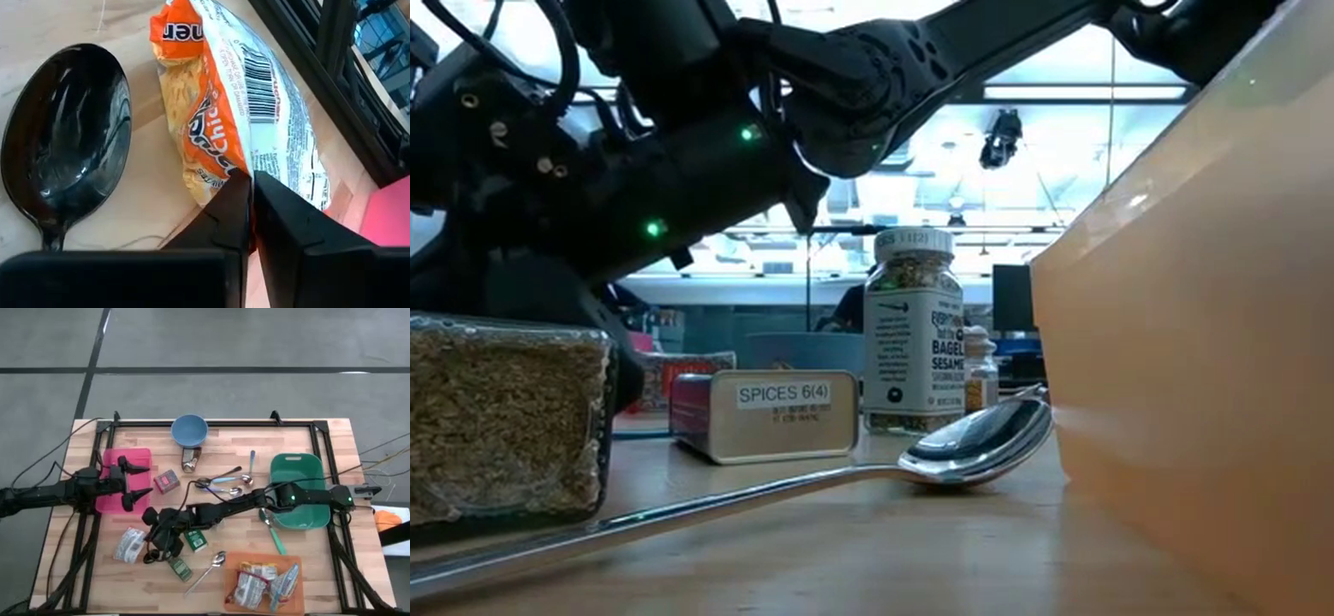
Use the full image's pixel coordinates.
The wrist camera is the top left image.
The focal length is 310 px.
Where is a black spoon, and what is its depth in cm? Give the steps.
Location: (67, 147)
Opposite edges: (28, 219), (111, 53)
Apparent size = sqrt((111 - 28)^2 + (219 - 53)^2) = 186 px
True size: about 6.4 cm
Distance from the camera = focal length * true size / apparent size = 310 * 6.4 / 186 = 10.7 cm
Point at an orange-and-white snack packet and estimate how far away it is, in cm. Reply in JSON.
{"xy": [228, 109], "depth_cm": 10.8}
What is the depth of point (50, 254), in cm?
3.7
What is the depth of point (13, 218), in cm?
10.0
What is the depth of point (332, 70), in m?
0.257
